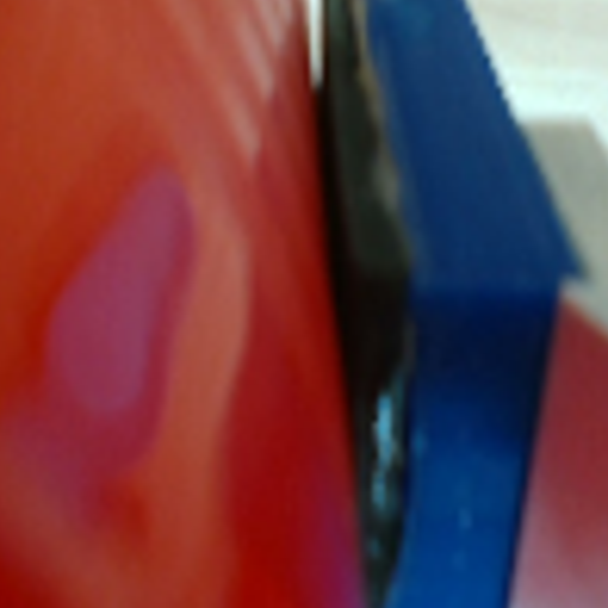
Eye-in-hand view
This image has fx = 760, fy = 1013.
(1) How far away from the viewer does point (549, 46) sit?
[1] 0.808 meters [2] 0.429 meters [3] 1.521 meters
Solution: [2]
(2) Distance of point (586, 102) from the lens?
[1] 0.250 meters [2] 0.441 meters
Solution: [2]
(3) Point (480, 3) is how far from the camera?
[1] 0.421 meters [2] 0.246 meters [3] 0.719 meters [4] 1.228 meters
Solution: [1]
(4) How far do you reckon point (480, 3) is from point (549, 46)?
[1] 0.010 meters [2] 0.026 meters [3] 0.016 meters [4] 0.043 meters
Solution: [4]
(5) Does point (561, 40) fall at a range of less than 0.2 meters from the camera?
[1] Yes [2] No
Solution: [2]
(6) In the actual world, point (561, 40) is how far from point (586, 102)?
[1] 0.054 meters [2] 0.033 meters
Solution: [2]
